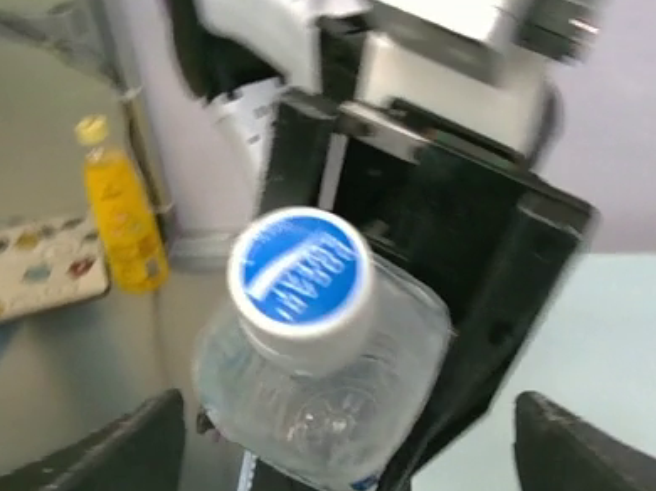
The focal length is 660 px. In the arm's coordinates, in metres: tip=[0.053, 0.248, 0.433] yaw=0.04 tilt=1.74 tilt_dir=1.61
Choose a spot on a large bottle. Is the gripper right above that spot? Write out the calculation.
Large bottle: at (318, 359)
Where the gripper would land: (348, 399)
Error right in the image ≈ -0.006 m
Error up in the image ≈ 0.001 m
Image right, in the arm's axes = (cos(yaw), sin(yaw)) = (cos(0.04), sin(0.04)) = (0.999, 0.040)
Image up, in the arm's axes = (-sin(yaw), cos(yaw)) = (-0.040, 0.999)
Move = error right × image right + error up × image up = -0.006 × (0.999, 0.040) + 0.001 × (-0.040, 0.999) = (-0.006, 0.001) m
Goal = tip + move = (0.053, 0.248) + (-0.006, 0.001) = (0.047, 0.249) m
Distance to move = √((-0.006)² + 0.001²) = 0.006 m
Lined up (within 0.02 m)? 0.006 < 0.02, so yes
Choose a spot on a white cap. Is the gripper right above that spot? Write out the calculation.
White cap: at (300, 266)
Where the gripper would land: (348, 399)
Error right in the image ≈ -0.009 m
Error up in the image ≈ 0.006 m
Image right, in the arm's axes = (cos(yaw), sin(yaw)) = (cos(0.04), sin(0.04)) = (0.999, 0.040)
Image up, in the arm's axes = (-sin(yaw), cos(yaw)) = (-0.040, 0.999)
Move = error right × image right + error up × image up = -0.009 × (0.999, 0.040) + 0.006 × (-0.040, 0.999) = (-0.009, 0.006) m
Goal = tip + move = (0.053, 0.248) + (-0.009, 0.006) = (0.044, 0.254) m
Distance to move = √((-0.009)² + 0.006²) = 0.011 m
Lined up (within 0.02 m)? 0.011 < 0.02, so yes
